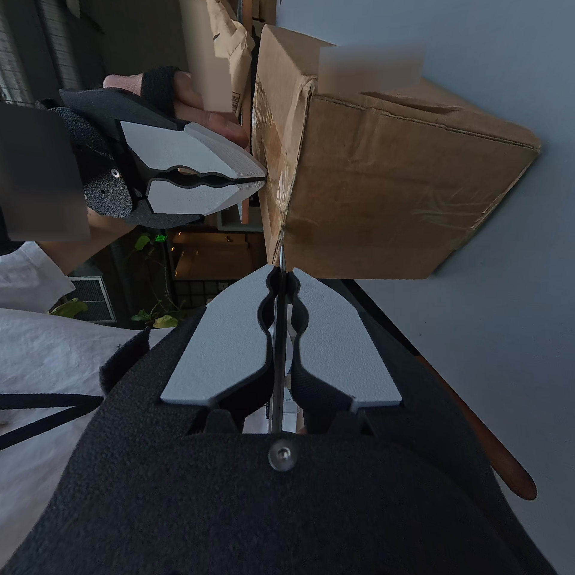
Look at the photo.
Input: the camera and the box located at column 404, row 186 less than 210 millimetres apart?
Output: Yes.
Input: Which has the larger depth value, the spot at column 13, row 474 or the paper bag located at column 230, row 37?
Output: paper bag located at column 230, row 37
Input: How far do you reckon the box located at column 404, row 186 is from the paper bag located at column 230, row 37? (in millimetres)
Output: 973
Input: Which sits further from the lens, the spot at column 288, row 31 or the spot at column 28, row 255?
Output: spot at column 28, row 255
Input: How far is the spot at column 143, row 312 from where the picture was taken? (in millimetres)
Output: 3058
